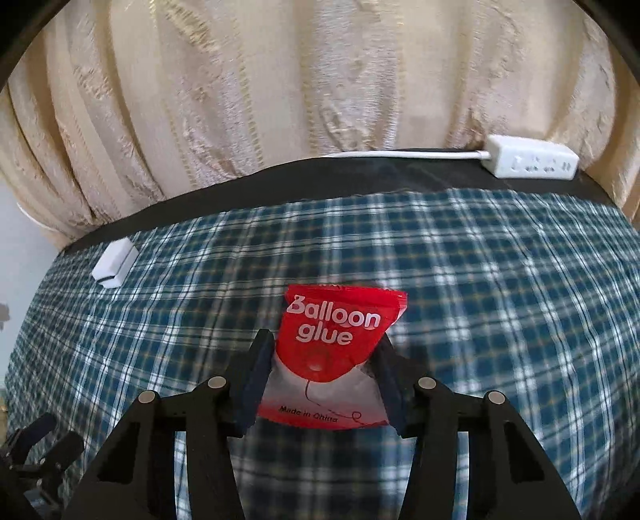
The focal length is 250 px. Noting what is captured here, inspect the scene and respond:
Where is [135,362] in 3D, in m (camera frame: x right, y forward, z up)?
(-0.142, 0.141, -0.071)

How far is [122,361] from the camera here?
0.143 metres

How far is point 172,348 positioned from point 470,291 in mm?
204

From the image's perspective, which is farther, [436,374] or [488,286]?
[488,286]

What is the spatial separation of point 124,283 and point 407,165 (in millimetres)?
333

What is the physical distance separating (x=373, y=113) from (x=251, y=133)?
0.136 metres

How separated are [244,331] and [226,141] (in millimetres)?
224

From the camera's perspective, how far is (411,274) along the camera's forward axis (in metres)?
0.153

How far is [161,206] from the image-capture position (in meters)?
0.299

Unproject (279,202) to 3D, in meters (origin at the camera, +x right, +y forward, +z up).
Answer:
(-0.040, 0.237, 0.068)

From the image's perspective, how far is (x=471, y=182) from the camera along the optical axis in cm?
20.9

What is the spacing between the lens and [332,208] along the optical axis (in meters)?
0.214

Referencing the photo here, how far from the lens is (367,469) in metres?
0.085

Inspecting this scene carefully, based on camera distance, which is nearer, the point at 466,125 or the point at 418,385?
the point at 418,385

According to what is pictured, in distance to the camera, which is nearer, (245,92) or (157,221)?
(245,92)

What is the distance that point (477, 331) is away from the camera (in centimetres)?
11.8

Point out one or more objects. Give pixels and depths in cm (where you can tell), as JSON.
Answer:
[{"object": "cream patterned curtain", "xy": [280, 100], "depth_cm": 20.9}, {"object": "white power strip", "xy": [532, 156]}, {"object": "checked cloth", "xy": [500, 300], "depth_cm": 12.5}, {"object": "red packet", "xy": [332, 352], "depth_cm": 9.6}]

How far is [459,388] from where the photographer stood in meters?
0.101
